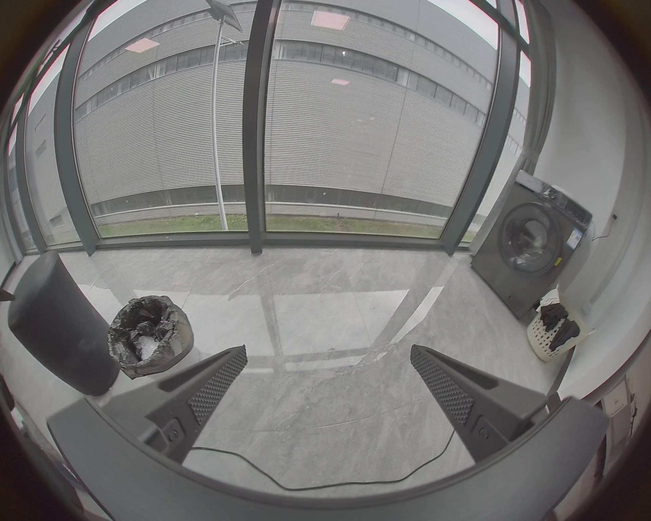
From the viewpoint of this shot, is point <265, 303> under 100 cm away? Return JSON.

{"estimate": true}

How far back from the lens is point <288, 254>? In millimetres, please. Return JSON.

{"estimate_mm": 1009}

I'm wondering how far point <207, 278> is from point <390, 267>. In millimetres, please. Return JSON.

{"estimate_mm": 1024}

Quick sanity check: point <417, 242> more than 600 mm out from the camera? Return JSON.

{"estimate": true}

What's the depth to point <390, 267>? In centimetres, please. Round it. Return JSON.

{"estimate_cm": 103}

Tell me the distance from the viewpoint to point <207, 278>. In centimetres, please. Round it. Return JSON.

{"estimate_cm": 78}

